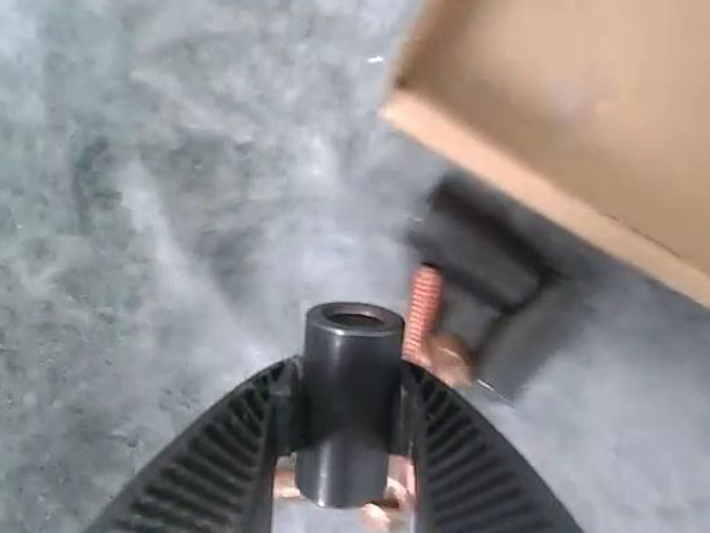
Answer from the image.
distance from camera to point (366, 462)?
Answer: 11.5 centimetres
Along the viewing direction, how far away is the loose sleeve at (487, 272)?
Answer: 15.3 centimetres
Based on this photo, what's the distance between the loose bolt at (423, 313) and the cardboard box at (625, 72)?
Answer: 8.0 centimetres
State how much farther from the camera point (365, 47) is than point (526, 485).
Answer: 6.7 centimetres
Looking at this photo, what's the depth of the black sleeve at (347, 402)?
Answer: 11.2 centimetres
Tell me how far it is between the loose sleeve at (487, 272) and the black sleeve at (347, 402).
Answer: 5.9 centimetres
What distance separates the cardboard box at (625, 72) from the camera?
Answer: 15.4 centimetres
